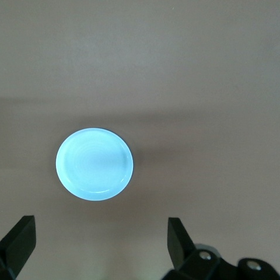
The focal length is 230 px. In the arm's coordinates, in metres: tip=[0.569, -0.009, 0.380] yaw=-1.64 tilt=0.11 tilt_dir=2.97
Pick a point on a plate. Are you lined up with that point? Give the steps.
Plate: pixel (94, 164)
Going straight down, the gripper lands at: (114, 130)
Offset right in the picture: about -0.049 m
Offset up in the picture: about -0.087 m
Picture right, in the arm's axes = (cos(yaw), sin(yaw)) = (cos(-1.64), sin(-1.64)) = (-0.069, -0.998)
Picture up, in the arm's axes = (-sin(yaw), cos(yaw)) = (0.998, -0.069)
Move = offset right * picture right + offset up * picture up = -0.049 * (-0.069, -0.998) + (-0.087) * (0.998, -0.069) = (-0.083, 0.055) m
Goal = tip + move = (0.569, -0.009) + (-0.083, 0.055) = (0.486, 0.046) m
Length of the move = sqrt((-0.083)^2 + 0.055^2) = 0.100 m
Lined up (within 0.02 m)? 0.100 >= 0.02, so no
